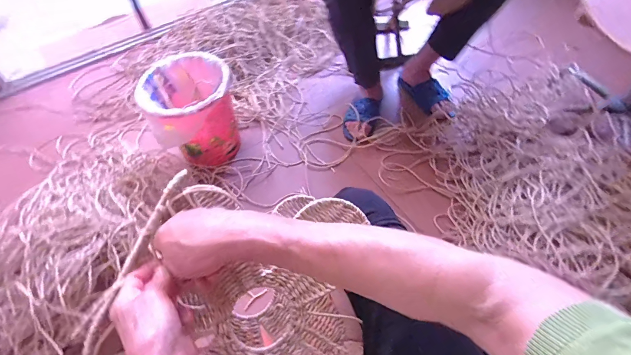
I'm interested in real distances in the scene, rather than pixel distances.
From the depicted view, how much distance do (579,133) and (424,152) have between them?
1.298 ft

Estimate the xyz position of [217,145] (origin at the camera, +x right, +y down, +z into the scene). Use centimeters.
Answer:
(-28.6, -9.3, 97.7)

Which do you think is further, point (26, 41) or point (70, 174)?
point (26, 41)

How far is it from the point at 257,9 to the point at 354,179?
0.83 m

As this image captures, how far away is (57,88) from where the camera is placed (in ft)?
4.26

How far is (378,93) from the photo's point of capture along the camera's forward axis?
1098mm

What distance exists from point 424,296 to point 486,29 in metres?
1.15

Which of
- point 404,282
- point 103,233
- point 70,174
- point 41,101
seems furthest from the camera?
point 41,101

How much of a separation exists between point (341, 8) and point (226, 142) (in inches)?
19.47

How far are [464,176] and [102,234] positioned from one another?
37.07 inches

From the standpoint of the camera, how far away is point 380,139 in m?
1.04

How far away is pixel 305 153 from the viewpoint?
105.4cm

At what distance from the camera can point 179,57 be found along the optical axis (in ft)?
3.03

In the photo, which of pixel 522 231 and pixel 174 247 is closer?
pixel 174 247

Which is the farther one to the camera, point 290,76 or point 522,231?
point 290,76

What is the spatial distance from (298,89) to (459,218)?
0.68 m

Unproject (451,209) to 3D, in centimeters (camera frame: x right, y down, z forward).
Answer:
(36.8, 8.6, 90.4)

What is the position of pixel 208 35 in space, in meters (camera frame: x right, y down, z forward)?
(-0.396, -0.524, 1.237)

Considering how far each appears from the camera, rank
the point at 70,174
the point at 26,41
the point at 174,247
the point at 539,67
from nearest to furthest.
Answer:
the point at 174,247
the point at 70,174
the point at 539,67
the point at 26,41

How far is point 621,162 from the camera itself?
76.7cm

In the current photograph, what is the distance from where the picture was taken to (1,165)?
1.14m

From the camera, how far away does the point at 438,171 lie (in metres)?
0.98

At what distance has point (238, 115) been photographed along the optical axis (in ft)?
3.78
